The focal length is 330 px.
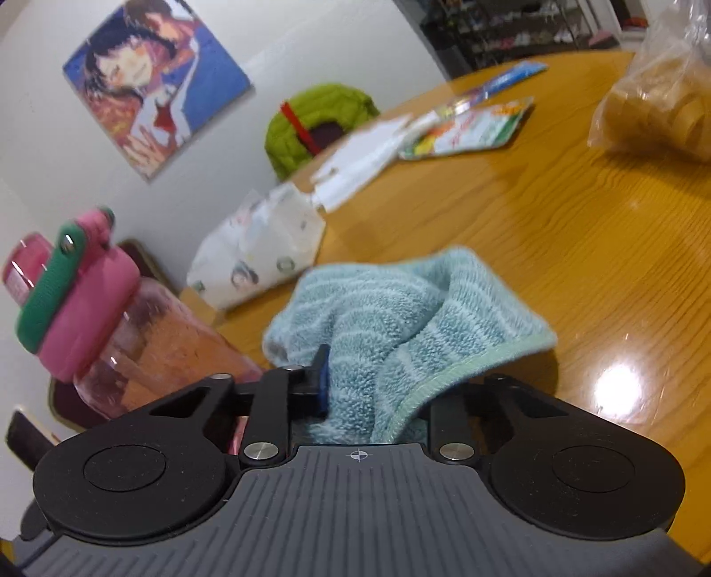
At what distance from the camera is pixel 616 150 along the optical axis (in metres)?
0.189

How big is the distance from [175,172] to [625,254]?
1894 mm

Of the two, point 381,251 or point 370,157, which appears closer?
point 381,251

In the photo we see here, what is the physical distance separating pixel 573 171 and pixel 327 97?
4.916ft

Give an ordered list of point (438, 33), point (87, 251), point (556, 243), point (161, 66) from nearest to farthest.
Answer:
1. point (87, 251)
2. point (556, 243)
3. point (161, 66)
4. point (438, 33)

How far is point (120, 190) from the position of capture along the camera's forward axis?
1.440 metres

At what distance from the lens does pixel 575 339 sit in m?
0.136

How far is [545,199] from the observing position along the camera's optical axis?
8.26 inches

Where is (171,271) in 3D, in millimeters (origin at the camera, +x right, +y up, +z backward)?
(-1149, 70, -1757)

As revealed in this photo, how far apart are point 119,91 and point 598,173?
2.025 metres

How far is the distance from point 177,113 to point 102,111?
485mm

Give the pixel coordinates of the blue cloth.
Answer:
(400,311)

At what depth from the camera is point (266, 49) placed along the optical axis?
136.8cm

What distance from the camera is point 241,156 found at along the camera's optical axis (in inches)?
63.21

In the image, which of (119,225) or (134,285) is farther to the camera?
(119,225)

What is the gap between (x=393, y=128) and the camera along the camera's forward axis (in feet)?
1.840

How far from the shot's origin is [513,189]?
242mm

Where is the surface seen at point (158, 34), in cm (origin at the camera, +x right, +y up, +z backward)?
(-108.2, 132.1, -111.8)
